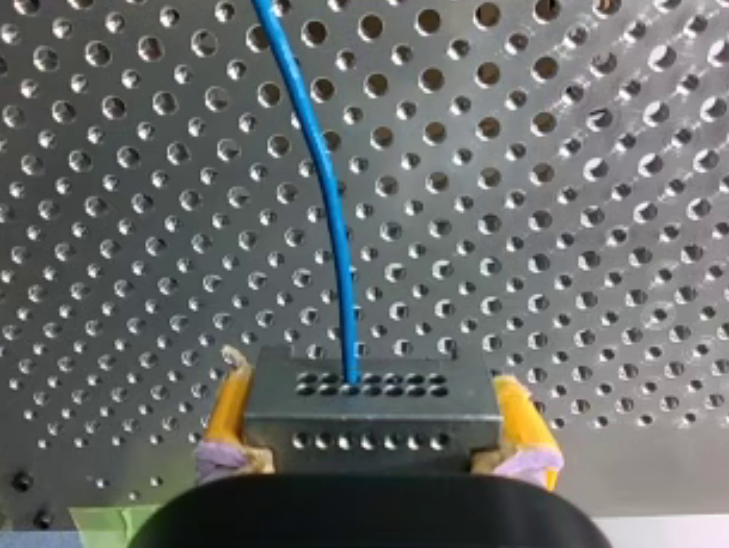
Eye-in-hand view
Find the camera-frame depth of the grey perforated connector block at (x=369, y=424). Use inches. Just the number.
4.5
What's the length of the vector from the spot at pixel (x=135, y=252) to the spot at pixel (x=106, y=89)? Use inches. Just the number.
2.8
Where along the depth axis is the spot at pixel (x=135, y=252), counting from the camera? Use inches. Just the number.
12.1
